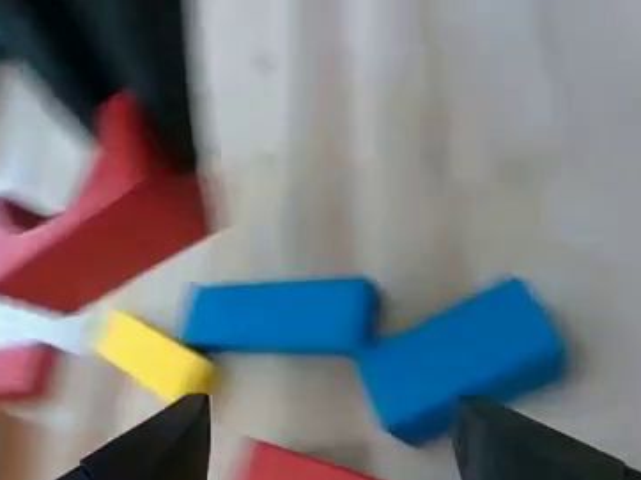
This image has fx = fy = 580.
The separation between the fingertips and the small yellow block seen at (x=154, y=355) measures 17.5 cm.
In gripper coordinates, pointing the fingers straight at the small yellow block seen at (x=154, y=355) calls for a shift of 7.1 cm left and 5.1 cm down.
